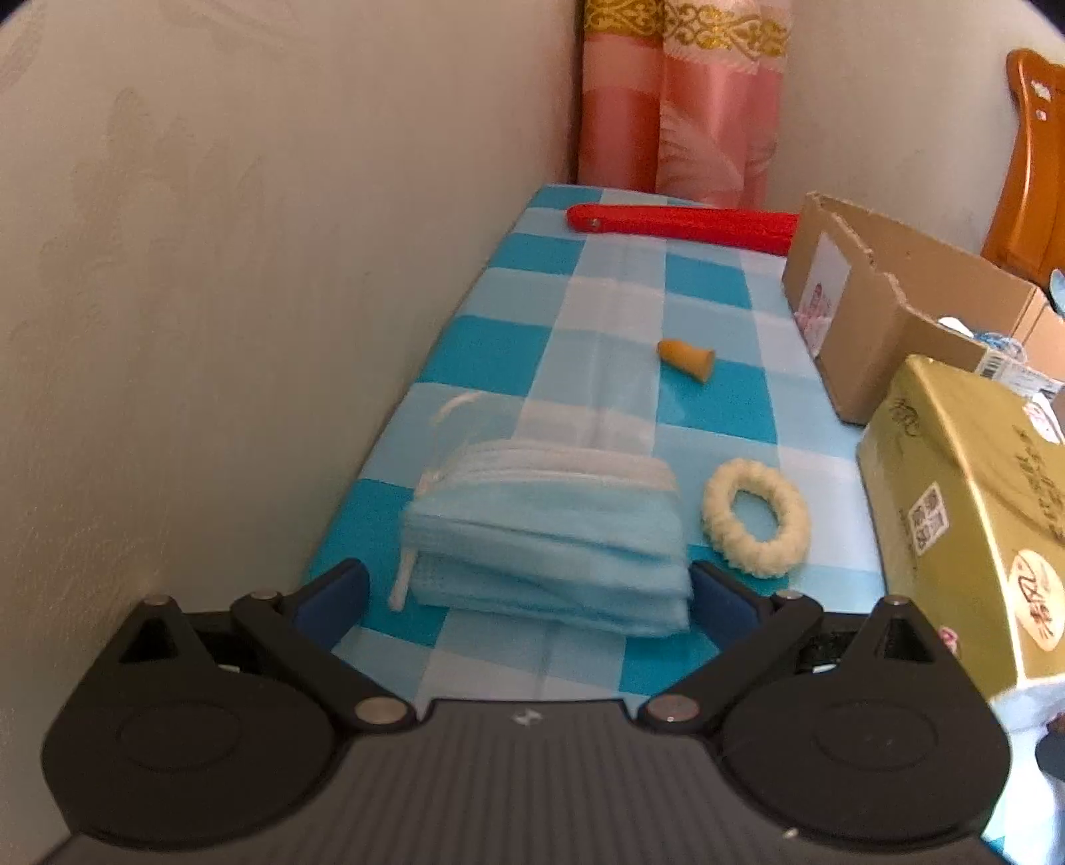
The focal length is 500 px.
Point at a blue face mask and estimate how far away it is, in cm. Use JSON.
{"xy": [574, 535], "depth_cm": 13.2}
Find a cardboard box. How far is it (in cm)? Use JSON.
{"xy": [866, 283], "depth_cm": 17.3}
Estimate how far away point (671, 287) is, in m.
0.274
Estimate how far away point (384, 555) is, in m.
0.158
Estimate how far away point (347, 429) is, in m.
0.170
